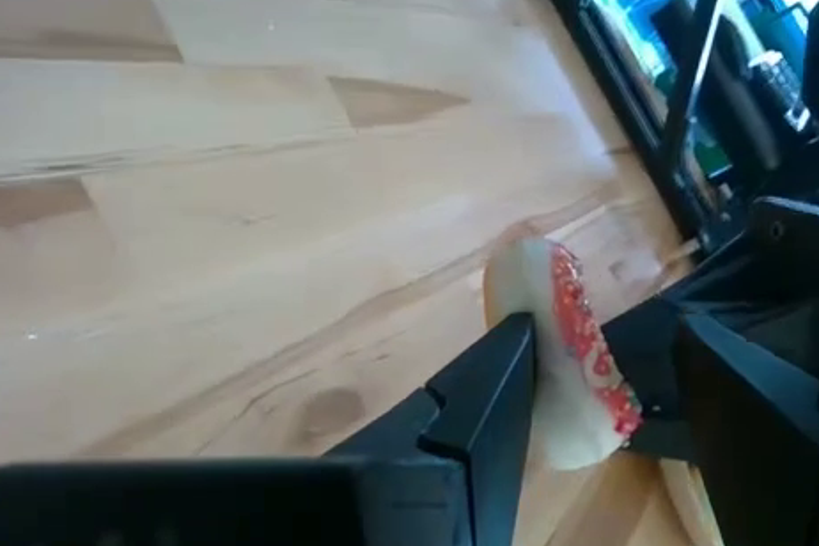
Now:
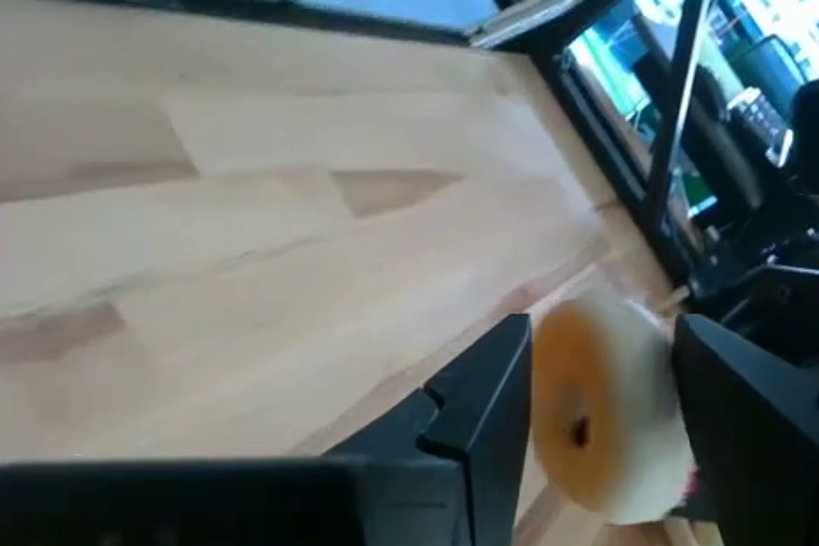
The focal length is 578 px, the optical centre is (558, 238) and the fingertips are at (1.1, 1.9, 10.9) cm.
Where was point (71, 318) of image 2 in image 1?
[32, 189]
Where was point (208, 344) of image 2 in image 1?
[183, 237]
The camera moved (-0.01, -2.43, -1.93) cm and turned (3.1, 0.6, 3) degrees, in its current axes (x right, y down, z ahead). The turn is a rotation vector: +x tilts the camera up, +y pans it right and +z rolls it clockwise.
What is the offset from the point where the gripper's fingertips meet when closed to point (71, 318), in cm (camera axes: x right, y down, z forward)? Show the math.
In image 1: (32, 189)
Lens distortion: small
With the camera's turn undone = (32, 189) rotated by (-3.1, -0.6, -3) degrees = (21, 248)
Disparity in y = 248 - 318 = -70 px
Pixels from centre = 248 - 238 = 10 px
Depth = (focal length * move down - pixels from centre * move ahead) / disparity = (578 * (-2.43) - 10 * (-1.93)) / (-70) = (-1404.54 - (-19.3)) / (-70) = -1385.24 / (-70) = 19.8 cm
Right of the camera: about -17.0 cm
Down from the camera: about 2.8 cm
Offset = (right, down, depth) - fingertips = (-17.0, 2.8, 19.8) - (1.1, 1.9, 10.9) = (-18.1, 0.9, 8.9) cm
Is that point where the fingertips would close? no
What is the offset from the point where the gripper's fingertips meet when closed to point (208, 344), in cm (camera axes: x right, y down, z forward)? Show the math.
In image 1: (183, 237)
Lens distortion: small
With the camera's turn undone = (183, 237) rotated by (-3.1, -0.6, -3) degrees = (175, 288)
Disparity in y = 288 - 344 = -56 px
Pixels from centre = 288 - 238 = 50 px
Depth = (focal length * move down - pixels from centre * move ahead) / disparity = (578 * (-2.43) - 50 * (-1.93)) / (-56) = (-1404.54 - (-96.5)) / (-56) = -1308.04 / (-56) = 23.4 cm
Right of the camera: about -14.3 cm
Down from the camera: about 4.3 cm
Offset = (right, down, depth) - fingertips = (-14.3, 4.3, 23.4) - (1.1, 1.9, 10.9) = (-15.4, 2.4, 12.5) cm
Is that point where the fingertips would close? no
